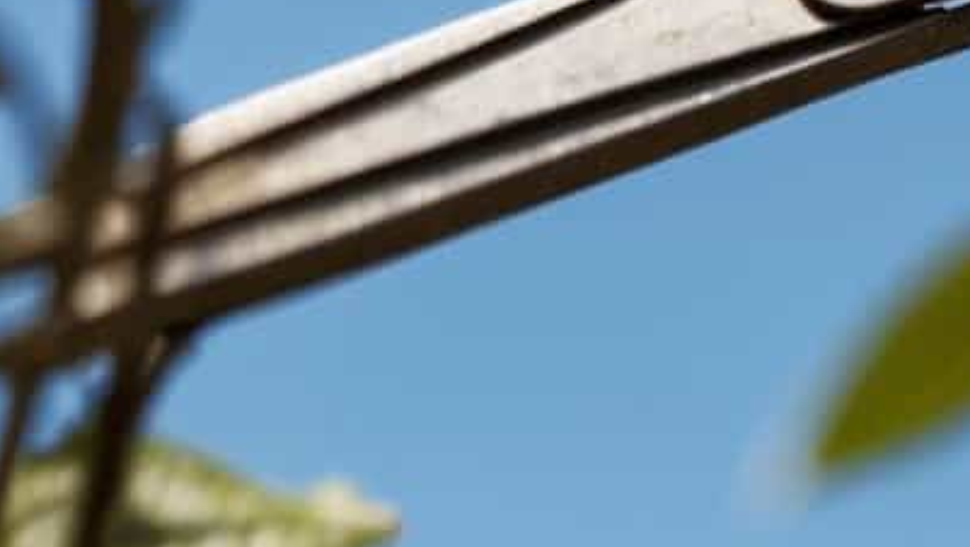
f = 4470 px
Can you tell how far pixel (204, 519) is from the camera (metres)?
~0.325 m
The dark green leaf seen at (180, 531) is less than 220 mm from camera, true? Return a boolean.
False
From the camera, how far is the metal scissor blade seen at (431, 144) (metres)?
~0.320 m
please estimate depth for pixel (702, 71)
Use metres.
~0.334 m
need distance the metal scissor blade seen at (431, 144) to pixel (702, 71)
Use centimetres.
~2.4 cm
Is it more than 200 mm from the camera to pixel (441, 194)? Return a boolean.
True
